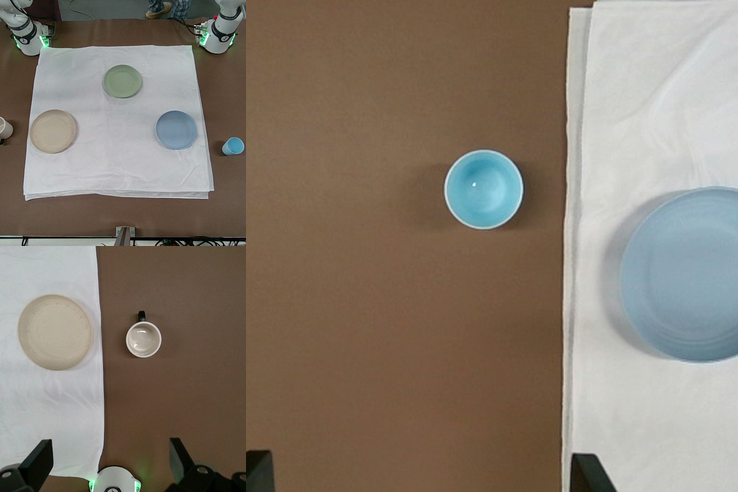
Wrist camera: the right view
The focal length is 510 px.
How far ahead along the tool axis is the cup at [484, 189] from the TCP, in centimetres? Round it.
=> Approx. 42 cm.
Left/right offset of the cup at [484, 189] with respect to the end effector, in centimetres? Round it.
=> That's 5 cm right.
